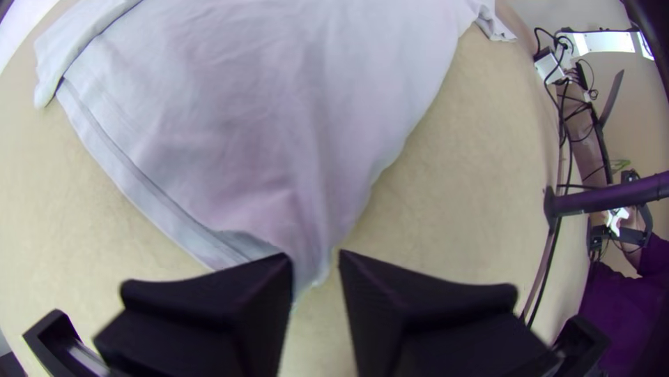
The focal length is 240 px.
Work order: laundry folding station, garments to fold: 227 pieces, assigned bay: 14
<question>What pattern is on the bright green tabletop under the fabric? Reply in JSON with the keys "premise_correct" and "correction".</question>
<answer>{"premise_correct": false, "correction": "The tabletop is not bright green; it is a pale beige or tan."}</answer>
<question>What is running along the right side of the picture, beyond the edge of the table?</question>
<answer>Black cables and some equipment</answer>
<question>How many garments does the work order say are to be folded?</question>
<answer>The work order lists 227 pieces to be folded.</answer>
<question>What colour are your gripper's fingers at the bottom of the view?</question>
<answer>The gripper's fingers are black.</answer>
<question>does the spot at (506, 211) sit closer to the lens than the spot at (198, 86) does
Answer yes or no.</question>
<answer>No.</answer>
